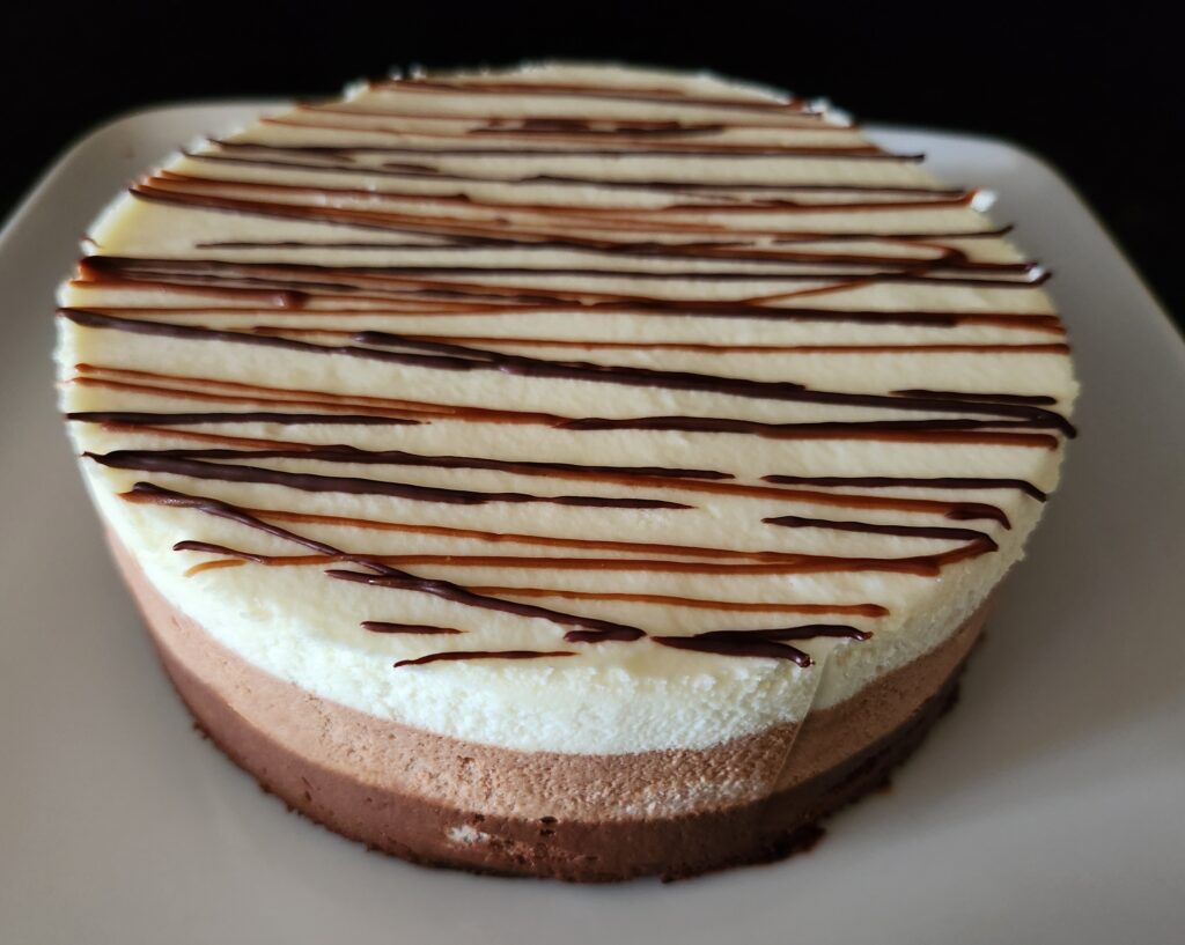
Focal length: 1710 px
The dark chocolate drizzle line at (581, 374), length end to end, in millimetres?
Answer:
183
Do you know how wide the round cake at (561, 455) is, in millimetres?
Answer:
170
What distance is the dark chocolate drizzle line at (581, 374) from the camera at, in millimetres?
Answer:
307
Work out how far the round cake at (561, 455) is from the camera's viewpoint. Report lengths in millimetres.
Answer:
292
